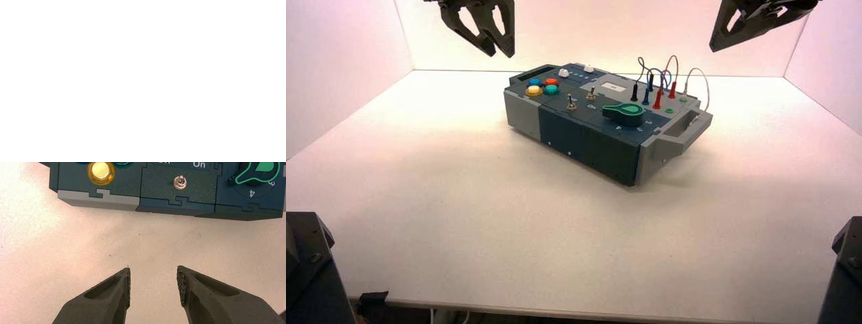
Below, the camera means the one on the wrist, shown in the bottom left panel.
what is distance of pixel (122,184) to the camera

~24.6cm

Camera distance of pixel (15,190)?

~31.0cm

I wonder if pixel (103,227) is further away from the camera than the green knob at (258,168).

yes

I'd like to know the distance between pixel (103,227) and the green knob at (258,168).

~23.6cm

